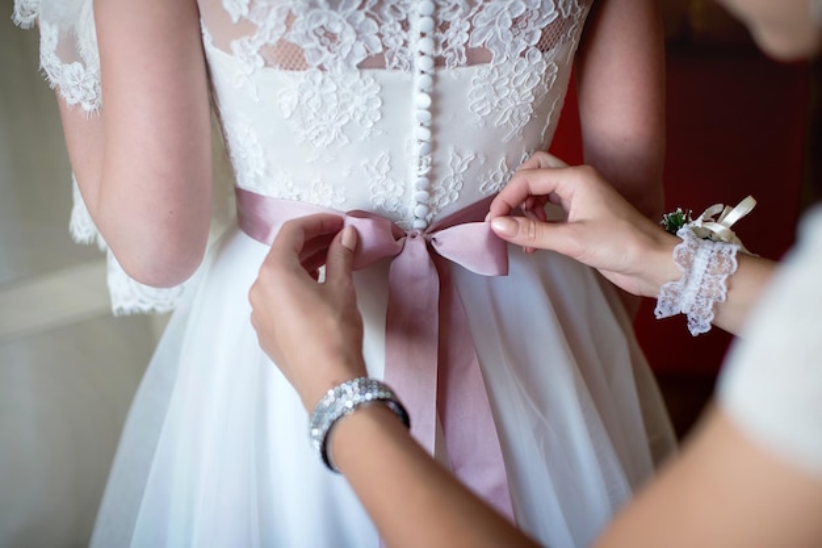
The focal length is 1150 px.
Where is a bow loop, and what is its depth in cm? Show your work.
Location: (473, 247)
Edges: (432, 233), (507, 260)
Span in pixels = sqrt((507 - 432)^2 + (260 - 233)^2) = 80 px
True span: about 6.5 cm
Distance = focal length * true span / span in pixels = 1150 * 6.5 / 80 = 93.4 cm
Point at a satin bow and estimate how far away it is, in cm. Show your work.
Location: (423, 326)
Edges: (360, 213), (512, 518)
Span in pixels = sqrt((512 - 360)^2 + (518 - 213)^2) = 341 px
True span: about 28.0 cm
Distance = focal length * true span / span in pixels = 1150 * 28.0 / 341 = 94.4 cm
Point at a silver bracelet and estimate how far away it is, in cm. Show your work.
Location: (346, 408)
Edges: (309, 434), (388, 387)
Span in pixels = sqrt((388 - 309)^2 + (434 - 387)^2) = 92 px
True span: about 6.2 cm
Distance = focal length * true span / span in pixels = 1150 * 6.2 / 92 = 77.5 cm
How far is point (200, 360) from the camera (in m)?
1.012
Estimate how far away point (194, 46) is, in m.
0.872
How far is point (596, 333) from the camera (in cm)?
111.3
